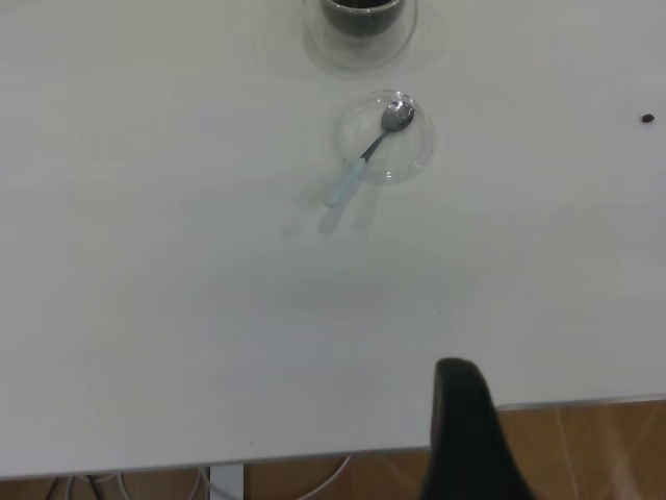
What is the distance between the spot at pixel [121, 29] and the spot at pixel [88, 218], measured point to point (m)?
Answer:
About 0.205 m, straight-line.
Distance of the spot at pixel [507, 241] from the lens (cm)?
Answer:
I'd estimate 51.6 cm.
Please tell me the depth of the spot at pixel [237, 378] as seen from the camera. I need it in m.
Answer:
It's roughly 0.472 m from the lens.
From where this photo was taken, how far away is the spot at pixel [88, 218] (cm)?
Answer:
Depth: 53.1 cm.
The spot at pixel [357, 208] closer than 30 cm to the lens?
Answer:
No.
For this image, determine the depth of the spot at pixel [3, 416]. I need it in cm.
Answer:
46.3 cm.
